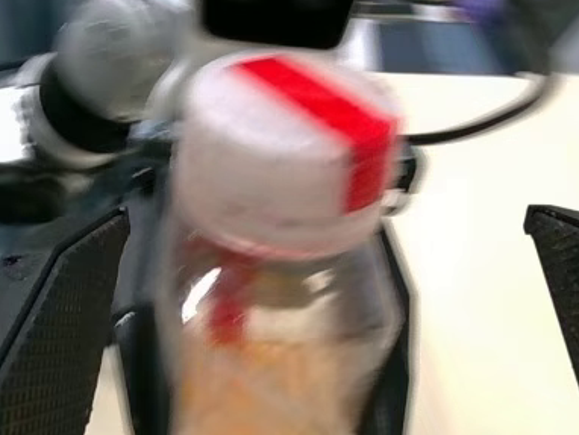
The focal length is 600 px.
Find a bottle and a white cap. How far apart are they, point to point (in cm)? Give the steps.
Bottle: at (253, 220), depth ≈ 9.2 cm
White cap: at (287, 144), depth ≈ 8.6 cm
Difference across the image ≈ 1.2 cm
Depth difference = 9.2 - 8.6 = 0.6 cm
Distance = √(difference across the image² + depth difference²) = √(1.2² + 0.6²) = 1.3 cm
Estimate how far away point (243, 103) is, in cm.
9.1
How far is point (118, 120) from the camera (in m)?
0.293
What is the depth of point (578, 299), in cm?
8.9
